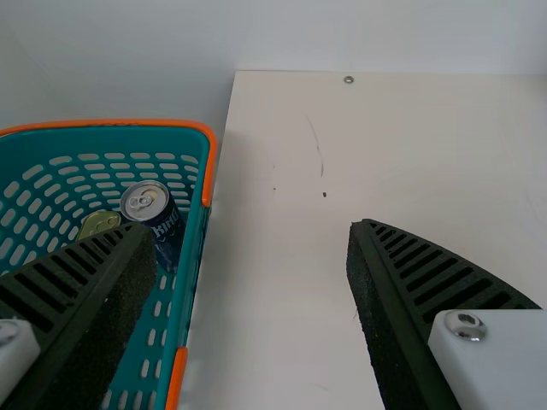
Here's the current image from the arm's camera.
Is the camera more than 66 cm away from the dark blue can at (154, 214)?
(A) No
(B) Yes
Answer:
A
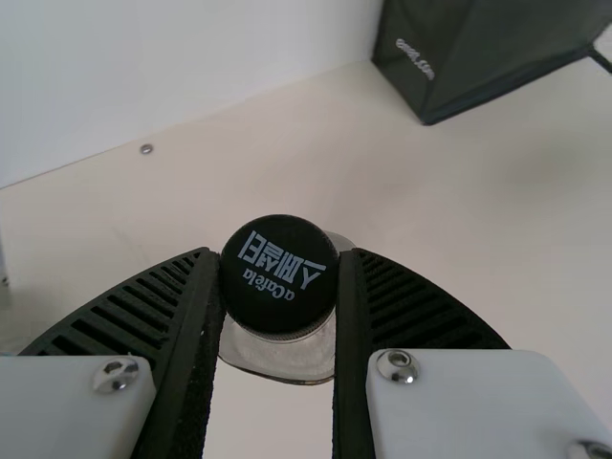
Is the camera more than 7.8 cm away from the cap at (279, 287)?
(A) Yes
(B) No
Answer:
A
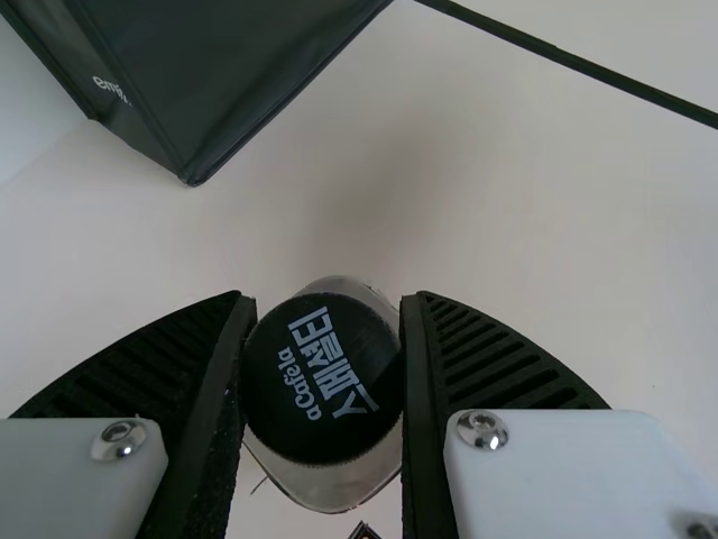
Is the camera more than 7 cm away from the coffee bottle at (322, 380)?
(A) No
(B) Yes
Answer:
B
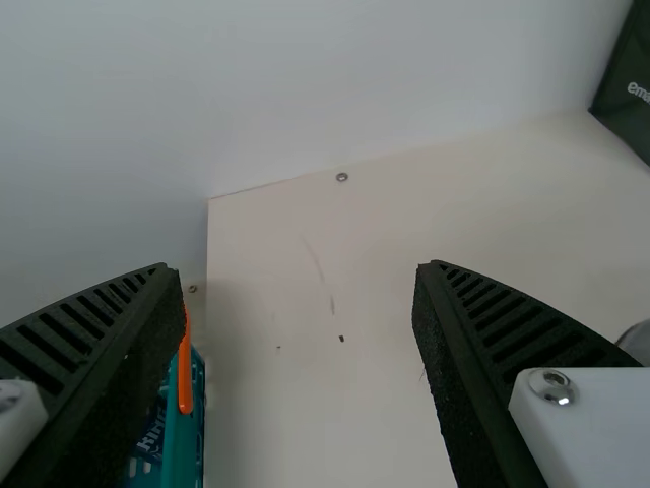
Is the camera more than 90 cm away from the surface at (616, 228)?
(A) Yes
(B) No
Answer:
B
